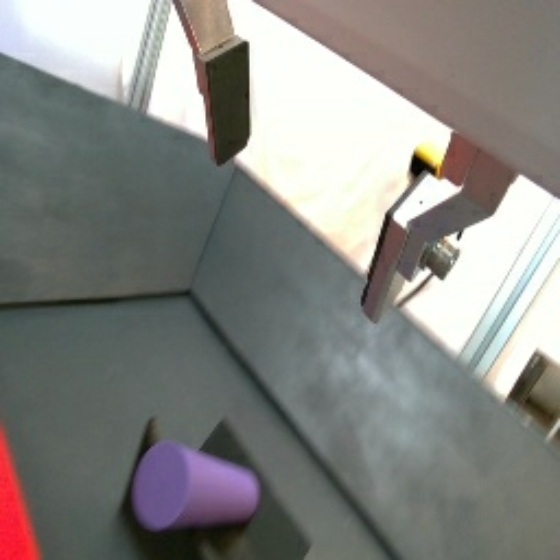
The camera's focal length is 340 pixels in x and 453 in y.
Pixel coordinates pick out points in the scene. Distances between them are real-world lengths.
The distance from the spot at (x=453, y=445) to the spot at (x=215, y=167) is 49 centimetres.
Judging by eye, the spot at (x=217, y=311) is 52 centimetres from the camera.
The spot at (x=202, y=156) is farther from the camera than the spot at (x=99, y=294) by 16 centimetres.
